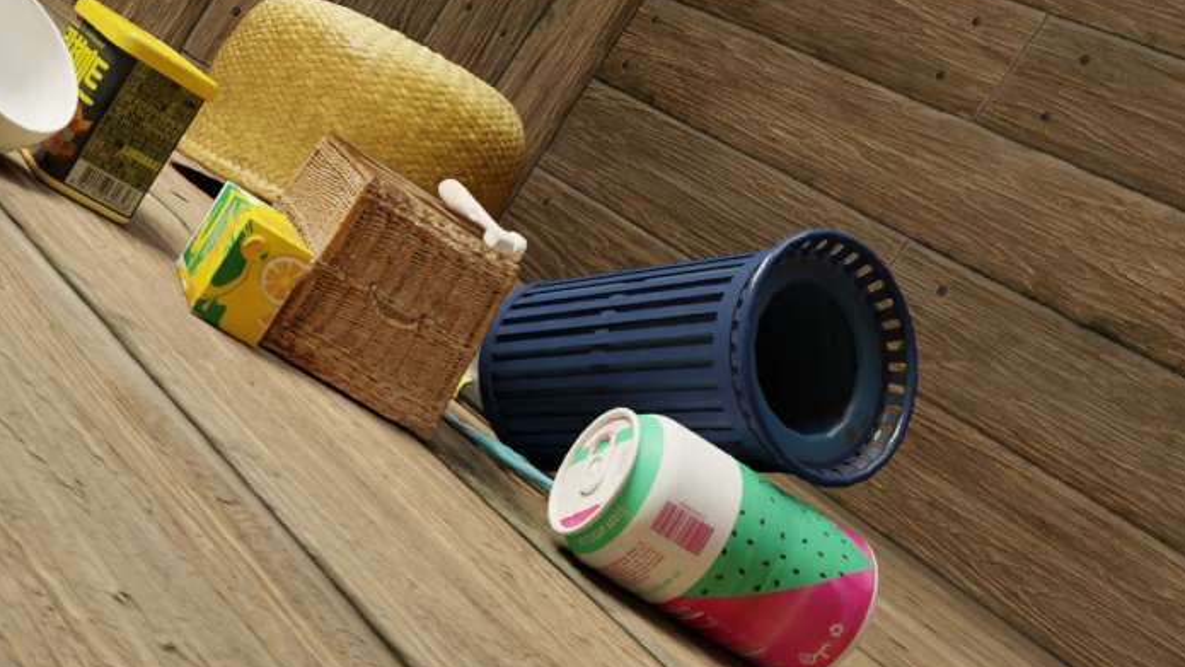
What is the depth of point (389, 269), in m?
0.880
